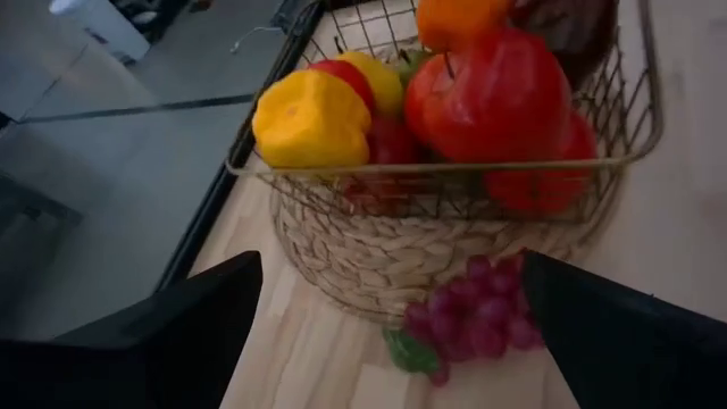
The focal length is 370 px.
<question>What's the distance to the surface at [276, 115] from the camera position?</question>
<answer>Somewhere near 0.258 m.</answer>
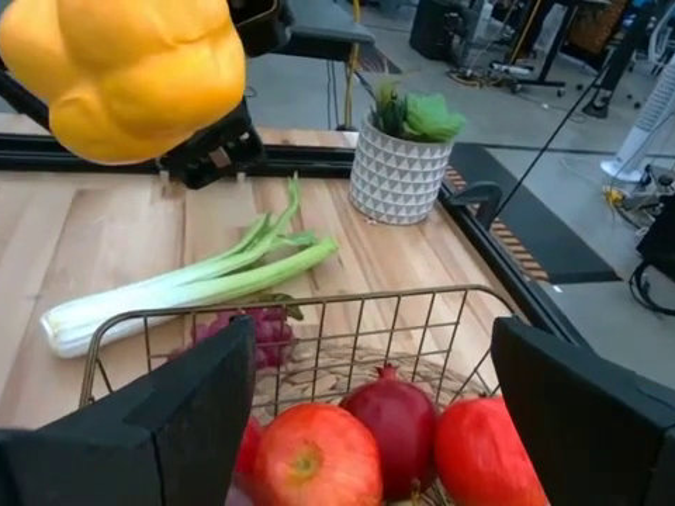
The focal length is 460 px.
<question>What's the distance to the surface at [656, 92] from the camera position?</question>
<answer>Somewhere near 2.983 m.</answer>
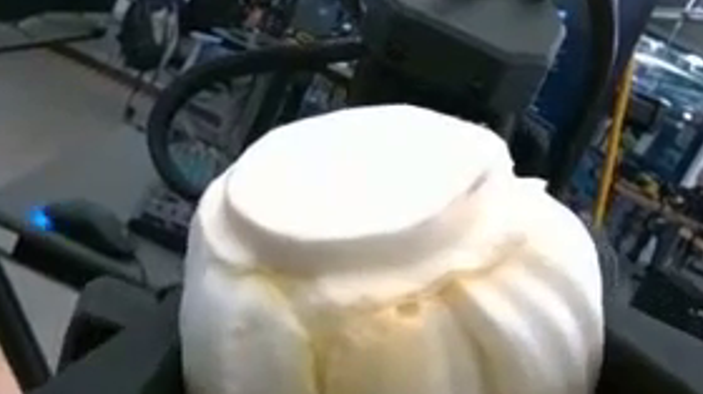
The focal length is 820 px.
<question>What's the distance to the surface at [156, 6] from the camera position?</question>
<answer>Somewhere near 5.070 m.</answer>
